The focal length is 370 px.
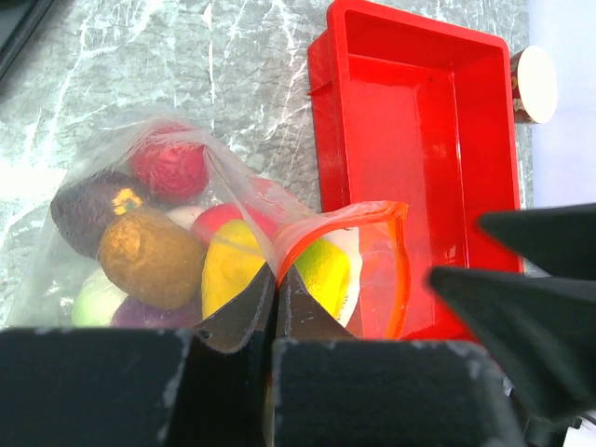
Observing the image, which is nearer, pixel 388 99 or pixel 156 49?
pixel 156 49

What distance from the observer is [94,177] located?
0.291m

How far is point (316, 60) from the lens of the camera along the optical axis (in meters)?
0.395

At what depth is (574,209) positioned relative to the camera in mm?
199

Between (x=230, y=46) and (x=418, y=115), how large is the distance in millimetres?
271

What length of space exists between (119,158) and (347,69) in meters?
0.220

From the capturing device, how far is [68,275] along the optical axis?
0.279 metres

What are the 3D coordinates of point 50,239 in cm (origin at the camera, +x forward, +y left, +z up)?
(28.5, 19.4, -1.1)

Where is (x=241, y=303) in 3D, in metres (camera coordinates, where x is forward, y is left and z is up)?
(0.098, 0.015, -0.021)

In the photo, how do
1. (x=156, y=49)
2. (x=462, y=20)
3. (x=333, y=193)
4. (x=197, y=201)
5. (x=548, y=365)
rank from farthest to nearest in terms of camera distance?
1. (x=462, y=20)
2. (x=333, y=193)
3. (x=156, y=49)
4. (x=197, y=201)
5. (x=548, y=365)

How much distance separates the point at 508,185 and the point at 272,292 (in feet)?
1.598

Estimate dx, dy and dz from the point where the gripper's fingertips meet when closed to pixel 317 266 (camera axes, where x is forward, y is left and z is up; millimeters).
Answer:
(86, -19, -9)

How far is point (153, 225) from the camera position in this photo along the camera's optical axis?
0.246 meters

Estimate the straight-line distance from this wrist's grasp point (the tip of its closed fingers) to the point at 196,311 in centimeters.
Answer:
10.8

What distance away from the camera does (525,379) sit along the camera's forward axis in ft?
0.517

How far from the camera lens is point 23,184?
0.920 feet

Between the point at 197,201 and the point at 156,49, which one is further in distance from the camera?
the point at 156,49

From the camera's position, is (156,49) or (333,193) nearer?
(156,49)

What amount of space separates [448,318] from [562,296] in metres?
0.424

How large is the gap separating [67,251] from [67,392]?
0.299m

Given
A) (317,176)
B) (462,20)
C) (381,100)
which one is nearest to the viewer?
(317,176)

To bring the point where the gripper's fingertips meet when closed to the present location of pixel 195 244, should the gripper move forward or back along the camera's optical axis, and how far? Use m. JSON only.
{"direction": "forward", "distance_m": 0.092}

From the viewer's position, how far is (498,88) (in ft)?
1.593

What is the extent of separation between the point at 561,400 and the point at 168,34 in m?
0.387

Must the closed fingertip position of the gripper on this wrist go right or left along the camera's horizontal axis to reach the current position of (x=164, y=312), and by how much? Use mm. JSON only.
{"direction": "left", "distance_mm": 77}

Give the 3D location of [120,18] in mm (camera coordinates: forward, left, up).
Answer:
(316, 154, 182)

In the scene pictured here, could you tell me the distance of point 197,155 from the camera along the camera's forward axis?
30.0 cm
